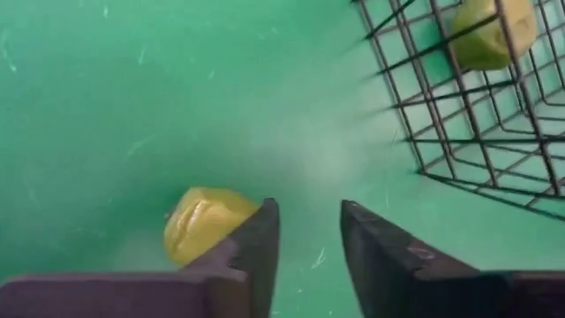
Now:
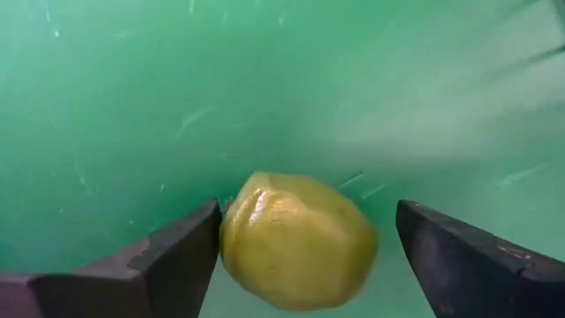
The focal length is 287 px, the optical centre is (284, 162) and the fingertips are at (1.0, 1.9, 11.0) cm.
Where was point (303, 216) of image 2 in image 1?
[228, 217]
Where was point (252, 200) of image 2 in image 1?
[192, 208]
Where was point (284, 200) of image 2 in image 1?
[214, 207]
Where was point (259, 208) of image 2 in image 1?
[197, 213]
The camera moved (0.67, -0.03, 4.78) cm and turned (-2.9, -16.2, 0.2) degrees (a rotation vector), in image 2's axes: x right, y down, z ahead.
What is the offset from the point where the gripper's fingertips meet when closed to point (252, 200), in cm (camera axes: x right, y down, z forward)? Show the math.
Match in image 1: (192, 208)
Lens distortion: small
With the camera's turn undone = (192, 208) rotated by (2.9, 16.2, -0.2) degrees = (277, 191)
Parallax in x = 277 − 252 = 25 px
Pixels from centre = 277 − 284 = -7 px
Depth = (focal length × move right − pixels from centre × move ahead) / parallax = (287 × 0.67 − (-7) × 4.78) / 25 = (192.29 − (-33.46)) / 25 = 225.75 / 25 = 9.0 cm
Right of the camera = (x − centre x) × depth / focal length = (252 − 284) × 9.0 / 287 = -1.0 cm
Down from the camera = (y − centre y) × depth / focal length = (200 − 162) × 9.0 / 287 = 1.2 cm
Offset = (right, down, depth) − fingertips = (-1.0, 1.2, 9.0) − (1.0, 1.9, 11.0) = (-2.0, -0.7, -2.0) cm
Is that point where the fingertips would close? maybe
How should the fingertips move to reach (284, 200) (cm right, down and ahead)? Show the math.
Match in image 1: (214, 207)
Lens distortion: small, but the shift is too small to rely on once the turn is undone
Depth ≈ 9.0 cm
Right of the camera = (x − centre x) × depth / focal length = (284 − 284) × 9.0 / 287 = 0.0 cm
Down from the camera = (y − centre y) × depth / focal length = (200 − 162) × 9.0 / 287 = 1.2 cm
Offset = (right, down, depth) − fingertips = (0.0, 1.2, 9.0) − (1.0, 1.9, 11.0) = (-1.0, -0.7, -2.0) cm
Is that point where the fingertips would close? maybe
